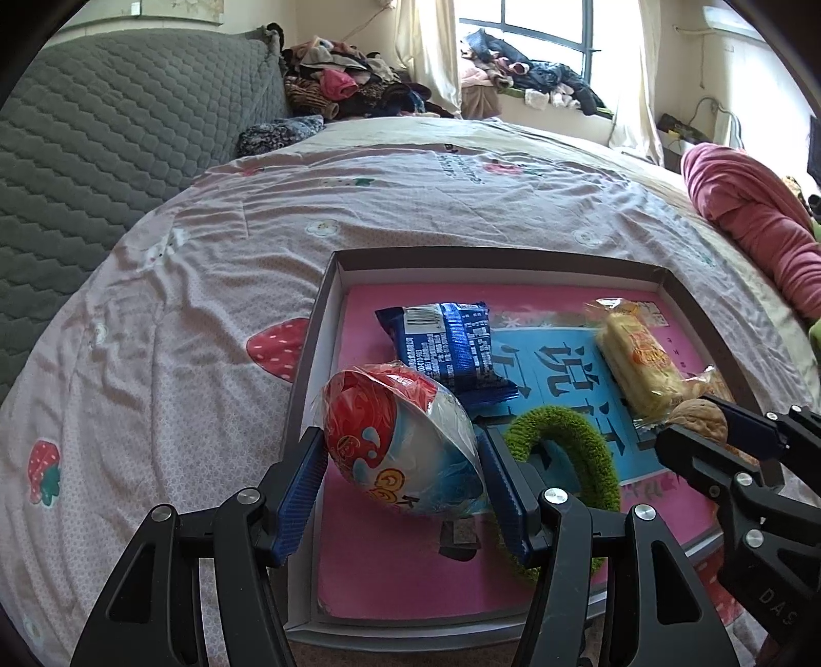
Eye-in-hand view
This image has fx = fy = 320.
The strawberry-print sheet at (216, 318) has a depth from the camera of 0.213m.
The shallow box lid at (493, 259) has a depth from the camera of 0.225m.
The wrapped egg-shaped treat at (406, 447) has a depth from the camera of 0.097m.
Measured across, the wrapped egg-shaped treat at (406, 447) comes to 0.051m.
